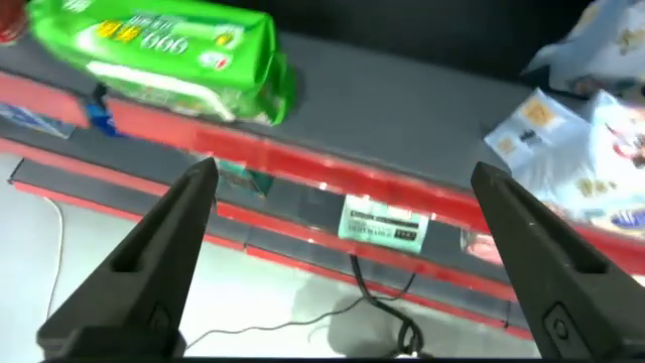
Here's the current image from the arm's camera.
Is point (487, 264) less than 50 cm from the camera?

nope

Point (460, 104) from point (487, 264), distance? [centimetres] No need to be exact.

Roughly 46 cm.

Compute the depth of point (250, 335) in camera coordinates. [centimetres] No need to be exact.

Maybe 114 cm.

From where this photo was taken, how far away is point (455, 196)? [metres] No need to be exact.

That's 0.32 m.

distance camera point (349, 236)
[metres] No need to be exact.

It's roughly 0.66 m from the lens.

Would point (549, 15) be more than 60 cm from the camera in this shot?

nope

